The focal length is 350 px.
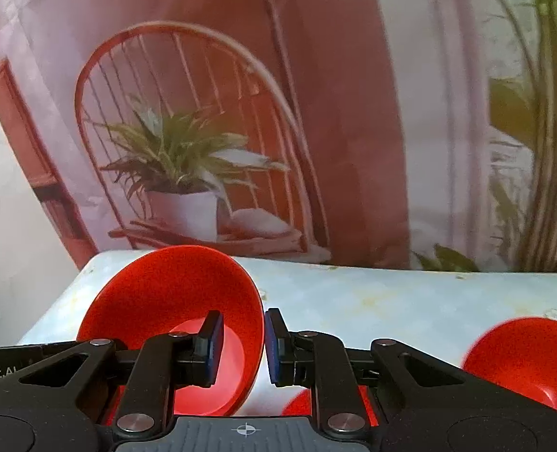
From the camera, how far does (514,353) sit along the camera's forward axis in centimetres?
20.6

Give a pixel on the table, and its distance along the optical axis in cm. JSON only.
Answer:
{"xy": [403, 306], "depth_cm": 32.3}

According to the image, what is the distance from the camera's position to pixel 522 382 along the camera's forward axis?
0.665 ft

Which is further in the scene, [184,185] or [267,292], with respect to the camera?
[184,185]

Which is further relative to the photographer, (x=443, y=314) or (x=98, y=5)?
(x=98, y=5)

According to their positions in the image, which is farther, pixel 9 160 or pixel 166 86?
pixel 9 160

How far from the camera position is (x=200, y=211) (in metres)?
0.531

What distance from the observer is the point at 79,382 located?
0.204 feet

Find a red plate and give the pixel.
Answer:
(297, 404)

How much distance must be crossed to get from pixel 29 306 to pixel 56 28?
0.864 m

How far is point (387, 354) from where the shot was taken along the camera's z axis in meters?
0.084

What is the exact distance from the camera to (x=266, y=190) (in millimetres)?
465

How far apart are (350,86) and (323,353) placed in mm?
313

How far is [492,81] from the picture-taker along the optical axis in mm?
273

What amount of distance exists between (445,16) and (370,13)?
0.070 metres

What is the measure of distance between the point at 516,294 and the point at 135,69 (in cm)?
52.4

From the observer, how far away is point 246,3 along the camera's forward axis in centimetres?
32.1

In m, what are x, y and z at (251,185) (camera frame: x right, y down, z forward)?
(-0.035, -0.053, 0.468)

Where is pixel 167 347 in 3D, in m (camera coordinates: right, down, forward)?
(-0.028, 0.031, 0.085)
